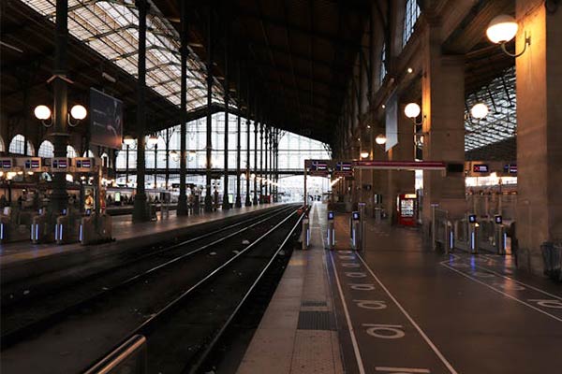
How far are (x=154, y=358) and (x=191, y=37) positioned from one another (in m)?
39.1

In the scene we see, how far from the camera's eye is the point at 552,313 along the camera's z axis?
6984 millimetres

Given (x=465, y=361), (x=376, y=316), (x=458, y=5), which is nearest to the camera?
(x=465, y=361)

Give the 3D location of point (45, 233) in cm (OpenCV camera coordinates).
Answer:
(-748, 147, 1484)

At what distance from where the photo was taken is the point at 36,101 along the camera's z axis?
47.3 metres

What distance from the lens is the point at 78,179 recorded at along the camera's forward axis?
1964 inches

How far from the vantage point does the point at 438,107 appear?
17453 mm

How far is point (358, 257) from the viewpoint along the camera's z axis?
1339cm

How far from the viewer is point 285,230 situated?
28.3m

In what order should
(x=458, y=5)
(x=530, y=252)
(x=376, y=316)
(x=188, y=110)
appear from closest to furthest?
(x=376, y=316), (x=530, y=252), (x=458, y=5), (x=188, y=110)

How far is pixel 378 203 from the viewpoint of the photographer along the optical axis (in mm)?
32531

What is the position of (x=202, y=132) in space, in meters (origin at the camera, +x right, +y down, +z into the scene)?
(-13.32, -9.33, 79.62)

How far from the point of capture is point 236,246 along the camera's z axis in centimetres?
1964

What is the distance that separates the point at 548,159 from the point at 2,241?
624 inches

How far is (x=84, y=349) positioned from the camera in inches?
246

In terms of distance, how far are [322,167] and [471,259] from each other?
5638 mm

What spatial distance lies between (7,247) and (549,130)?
1479 centimetres

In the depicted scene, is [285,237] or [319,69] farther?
[319,69]

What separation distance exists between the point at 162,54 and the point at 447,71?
37475mm

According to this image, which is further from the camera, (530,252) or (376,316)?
(530,252)

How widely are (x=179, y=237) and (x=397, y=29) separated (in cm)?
1583

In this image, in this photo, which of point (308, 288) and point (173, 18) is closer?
point (308, 288)

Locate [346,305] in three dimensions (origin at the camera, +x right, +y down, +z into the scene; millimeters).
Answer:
(1045, 1901, 7504)
